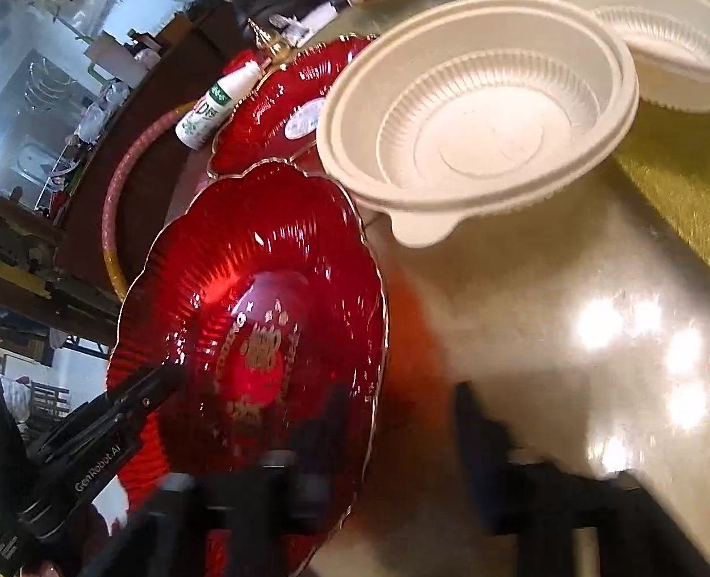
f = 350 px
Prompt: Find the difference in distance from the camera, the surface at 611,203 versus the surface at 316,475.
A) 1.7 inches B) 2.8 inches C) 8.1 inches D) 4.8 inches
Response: B

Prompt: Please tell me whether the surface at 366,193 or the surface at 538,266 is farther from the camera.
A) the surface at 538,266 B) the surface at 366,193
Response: A

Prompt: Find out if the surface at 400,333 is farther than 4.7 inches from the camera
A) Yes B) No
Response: A

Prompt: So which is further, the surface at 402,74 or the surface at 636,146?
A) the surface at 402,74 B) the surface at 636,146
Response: A

